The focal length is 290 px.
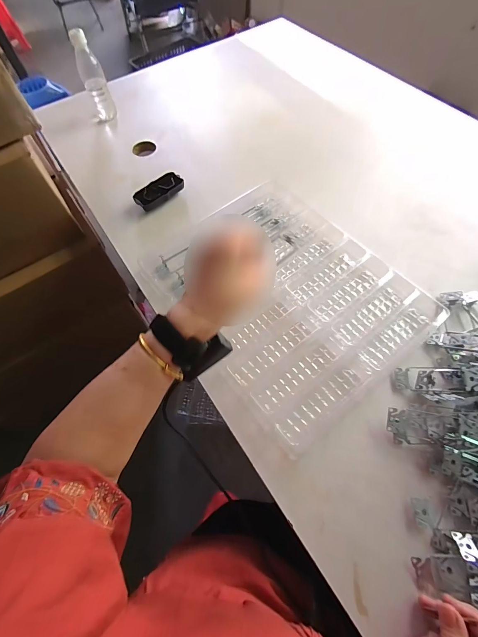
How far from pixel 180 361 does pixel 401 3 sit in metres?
1.920

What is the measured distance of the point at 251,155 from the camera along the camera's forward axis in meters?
0.702

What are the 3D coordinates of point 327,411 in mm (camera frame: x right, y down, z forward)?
(129, 139, 431)

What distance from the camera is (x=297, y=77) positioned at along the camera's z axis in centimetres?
86.2

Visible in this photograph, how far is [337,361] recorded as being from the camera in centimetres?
46.6

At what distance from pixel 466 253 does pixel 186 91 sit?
83.0cm

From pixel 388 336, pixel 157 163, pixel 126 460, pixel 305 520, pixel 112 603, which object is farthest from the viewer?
pixel 157 163

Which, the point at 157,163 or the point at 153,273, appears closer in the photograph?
the point at 153,273

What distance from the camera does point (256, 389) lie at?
17.61 inches

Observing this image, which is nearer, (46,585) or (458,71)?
(46,585)

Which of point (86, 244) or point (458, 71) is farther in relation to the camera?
point (458, 71)

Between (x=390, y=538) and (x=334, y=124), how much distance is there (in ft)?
2.726

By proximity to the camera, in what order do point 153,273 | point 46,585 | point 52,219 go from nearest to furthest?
point 46,585
point 153,273
point 52,219

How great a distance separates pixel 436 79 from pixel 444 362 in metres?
1.654

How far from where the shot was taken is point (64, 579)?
0.617 ft

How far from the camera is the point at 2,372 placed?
89.0 centimetres

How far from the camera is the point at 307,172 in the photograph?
2.182 ft

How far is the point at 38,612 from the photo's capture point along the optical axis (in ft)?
0.547

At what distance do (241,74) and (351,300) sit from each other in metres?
0.819

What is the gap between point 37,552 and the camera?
0.193 meters

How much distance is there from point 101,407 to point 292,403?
0.875ft

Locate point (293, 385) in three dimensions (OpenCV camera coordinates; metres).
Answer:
(0.084, 0.105, 0.450)

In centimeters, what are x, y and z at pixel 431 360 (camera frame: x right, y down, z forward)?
(29.9, 6.7, 46.2)
